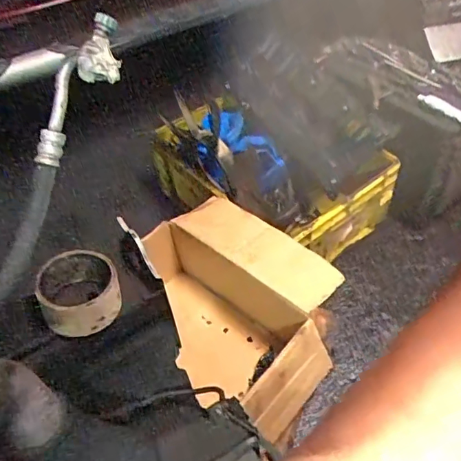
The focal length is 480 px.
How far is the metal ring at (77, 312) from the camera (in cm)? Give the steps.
Endpoints: (78, 249), (78, 337)
Physical size ≈ 10.1 cm
Size in pixels = 337 − 249 = 88 px
Depth = focal length × physical size ÷ size in pixels = 480 × 10.1 ÷ 88 = 55.1 cm
